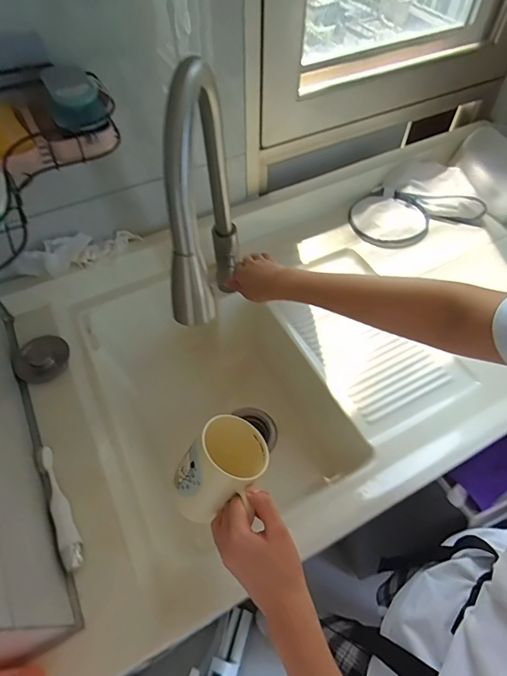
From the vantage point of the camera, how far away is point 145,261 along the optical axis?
0.744 metres

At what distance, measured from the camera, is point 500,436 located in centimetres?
59.2

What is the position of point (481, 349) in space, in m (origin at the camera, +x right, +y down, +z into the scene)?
(0.214, 0.011, 0.379)

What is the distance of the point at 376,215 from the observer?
856 mm

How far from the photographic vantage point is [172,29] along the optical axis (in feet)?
1.815

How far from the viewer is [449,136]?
92.4 cm

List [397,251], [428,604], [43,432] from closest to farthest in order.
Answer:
[428,604]
[43,432]
[397,251]

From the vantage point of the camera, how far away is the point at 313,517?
0.534 m

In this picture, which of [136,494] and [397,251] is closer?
[136,494]

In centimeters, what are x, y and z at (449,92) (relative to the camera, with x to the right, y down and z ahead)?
(43.4, -54.3, 89.2)

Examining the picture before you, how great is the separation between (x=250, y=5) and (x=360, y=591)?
145.1 cm

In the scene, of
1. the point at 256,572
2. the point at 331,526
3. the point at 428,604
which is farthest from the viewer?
the point at 331,526

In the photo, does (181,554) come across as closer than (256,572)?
No

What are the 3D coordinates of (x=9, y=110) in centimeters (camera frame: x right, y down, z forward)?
(-29.9, -27.8, 49.4)

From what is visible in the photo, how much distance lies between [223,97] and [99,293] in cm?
39.3

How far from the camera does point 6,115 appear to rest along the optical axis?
487 millimetres

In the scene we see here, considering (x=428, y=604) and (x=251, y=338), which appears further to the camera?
(x=251, y=338)

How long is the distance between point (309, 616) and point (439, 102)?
1028 millimetres

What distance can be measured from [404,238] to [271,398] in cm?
42.9

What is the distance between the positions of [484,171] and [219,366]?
71.8 centimetres

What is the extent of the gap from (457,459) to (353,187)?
0.599 metres

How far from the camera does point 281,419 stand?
81.6 cm

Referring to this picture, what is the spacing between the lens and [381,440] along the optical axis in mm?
602
